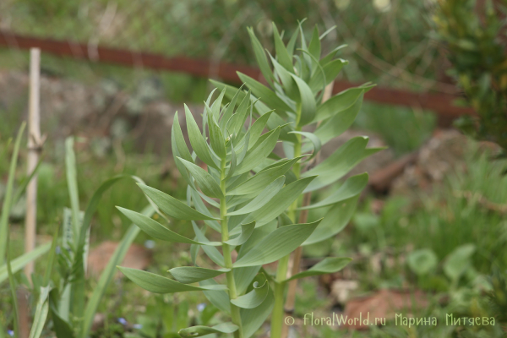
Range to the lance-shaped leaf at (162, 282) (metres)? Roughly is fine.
Its depth is about 0.65 m.
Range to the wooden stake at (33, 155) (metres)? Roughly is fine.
Its depth is about 0.93 m.
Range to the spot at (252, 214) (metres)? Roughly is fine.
Its depth is about 0.67 m.
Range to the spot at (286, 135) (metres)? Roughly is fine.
Its depth is about 0.73 m.
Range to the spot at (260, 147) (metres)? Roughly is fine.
Its depth is about 0.65 m.
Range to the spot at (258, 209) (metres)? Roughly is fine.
Its depth is about 0.66 m.
